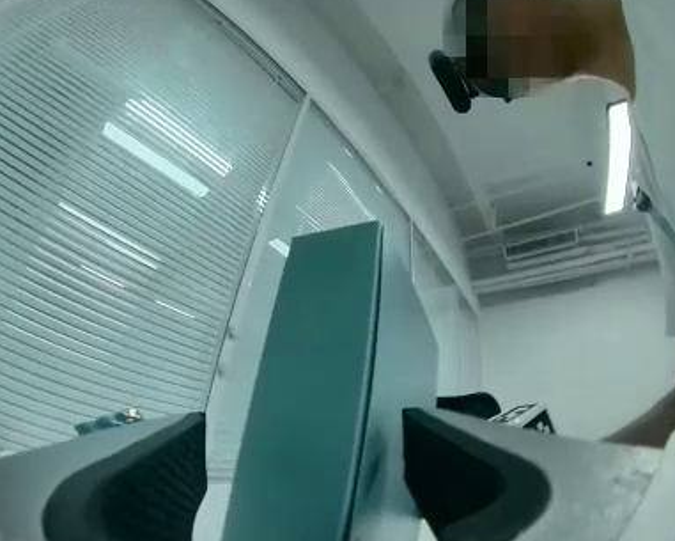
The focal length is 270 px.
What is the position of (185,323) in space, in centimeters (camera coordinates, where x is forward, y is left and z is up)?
(54.0, 34.4, -12.2)

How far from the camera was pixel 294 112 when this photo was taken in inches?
42.20

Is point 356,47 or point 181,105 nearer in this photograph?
point 181,105

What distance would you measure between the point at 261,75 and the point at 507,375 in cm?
336.2

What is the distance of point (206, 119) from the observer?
699mm

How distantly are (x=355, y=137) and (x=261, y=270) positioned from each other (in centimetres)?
106.9

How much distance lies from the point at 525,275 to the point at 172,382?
131.80 inches

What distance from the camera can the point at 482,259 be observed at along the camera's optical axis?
10.166ft

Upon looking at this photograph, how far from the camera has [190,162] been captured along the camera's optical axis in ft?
2.075

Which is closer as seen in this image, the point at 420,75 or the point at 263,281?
the point at 263,281

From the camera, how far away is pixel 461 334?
93.62 inches

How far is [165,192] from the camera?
22.09 inches

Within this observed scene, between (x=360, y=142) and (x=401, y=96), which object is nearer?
(x=360, y=142)

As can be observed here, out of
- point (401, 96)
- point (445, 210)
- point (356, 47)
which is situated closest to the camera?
point (356, 47)

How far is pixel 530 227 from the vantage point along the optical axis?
2.755 m

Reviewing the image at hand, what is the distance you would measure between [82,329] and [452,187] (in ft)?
9.682

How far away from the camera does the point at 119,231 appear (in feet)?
1.500

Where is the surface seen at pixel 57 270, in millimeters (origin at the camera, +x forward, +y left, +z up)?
(344, 521, 3)

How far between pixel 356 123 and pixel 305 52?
0.506 m

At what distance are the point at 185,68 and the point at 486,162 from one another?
8.182 feet

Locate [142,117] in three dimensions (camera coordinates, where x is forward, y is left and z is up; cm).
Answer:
(53.3, 49.6, 40.8)

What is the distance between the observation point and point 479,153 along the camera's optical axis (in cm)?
222.5

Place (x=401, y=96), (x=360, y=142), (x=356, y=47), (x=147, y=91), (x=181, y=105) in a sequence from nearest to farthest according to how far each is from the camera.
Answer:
1. (x=147, y=91)
2. (x=181, y=105)
3. (x=360, y=142)
4. (x=356, y=47)
5. (x=401, y=96)
